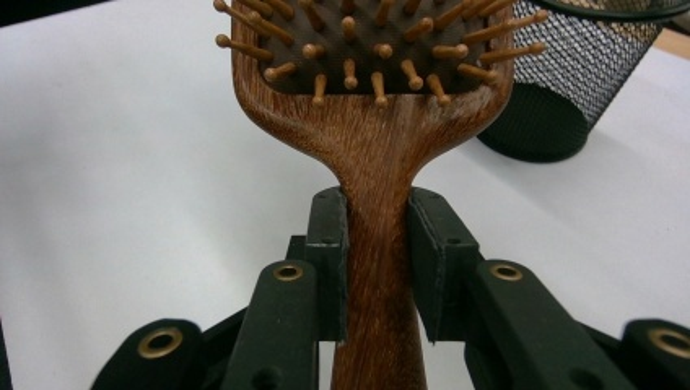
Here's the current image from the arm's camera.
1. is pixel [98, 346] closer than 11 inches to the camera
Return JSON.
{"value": true}
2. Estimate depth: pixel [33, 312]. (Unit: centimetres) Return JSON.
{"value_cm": 17.5}
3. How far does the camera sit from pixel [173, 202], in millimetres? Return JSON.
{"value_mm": 216}
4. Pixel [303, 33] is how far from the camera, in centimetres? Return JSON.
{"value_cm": 8.3}
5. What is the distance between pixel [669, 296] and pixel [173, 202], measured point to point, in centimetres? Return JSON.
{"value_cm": 27.6}
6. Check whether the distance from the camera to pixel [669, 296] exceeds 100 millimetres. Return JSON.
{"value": true}
